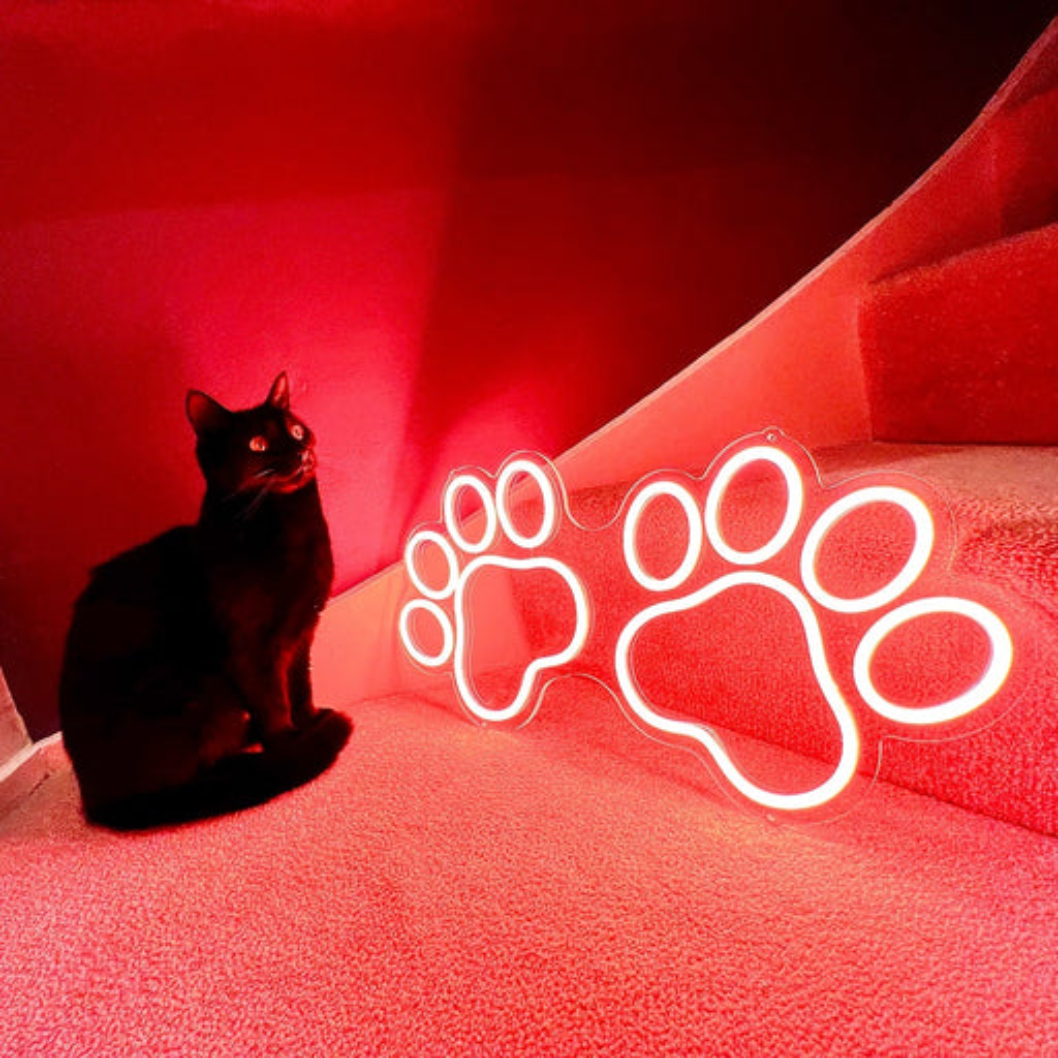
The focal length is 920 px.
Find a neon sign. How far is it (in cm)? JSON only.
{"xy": [689, 596], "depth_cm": 72.5}
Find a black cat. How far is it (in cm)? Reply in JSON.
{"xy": [209, 639], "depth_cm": 80.7}
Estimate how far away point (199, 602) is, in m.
0.810
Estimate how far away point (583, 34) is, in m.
1.000
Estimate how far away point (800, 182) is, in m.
1.071
